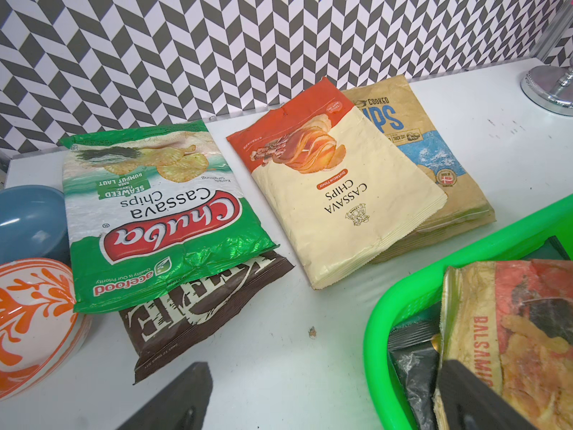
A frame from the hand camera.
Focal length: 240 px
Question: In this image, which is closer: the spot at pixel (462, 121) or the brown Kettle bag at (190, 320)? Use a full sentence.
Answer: Of the spot at pixel (462, 121) and the brown Kettle bag at (190, 320), the one in front from the camera's view is the brown Kettle bag at (190, 320).

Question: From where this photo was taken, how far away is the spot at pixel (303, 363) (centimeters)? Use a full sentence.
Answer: The spot at pixel (303, 363) lies at roughly 25.3 cm from the camera.

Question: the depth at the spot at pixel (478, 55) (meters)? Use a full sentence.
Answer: The distance between the lens and the spot at pixel (478, 55) is 0.538 m.

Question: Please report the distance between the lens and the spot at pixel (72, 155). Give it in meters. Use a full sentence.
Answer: The distance from the camera to the spot at pixel (72, 155) is 0.392 m.

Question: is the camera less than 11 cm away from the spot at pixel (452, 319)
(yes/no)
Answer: no

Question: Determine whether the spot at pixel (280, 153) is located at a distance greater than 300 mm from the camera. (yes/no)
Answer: yes

